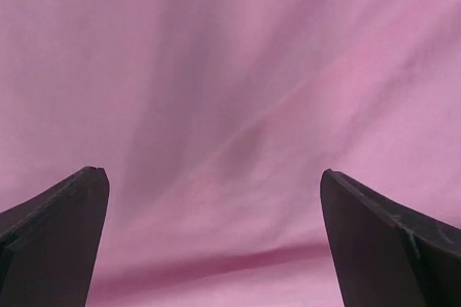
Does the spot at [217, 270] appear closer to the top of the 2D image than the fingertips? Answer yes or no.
No.

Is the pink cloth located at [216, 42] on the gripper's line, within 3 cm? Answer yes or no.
Yes.

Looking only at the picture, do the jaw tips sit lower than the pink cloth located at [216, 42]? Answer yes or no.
Yes.

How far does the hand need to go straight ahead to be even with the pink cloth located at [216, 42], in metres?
About 0.066 m.

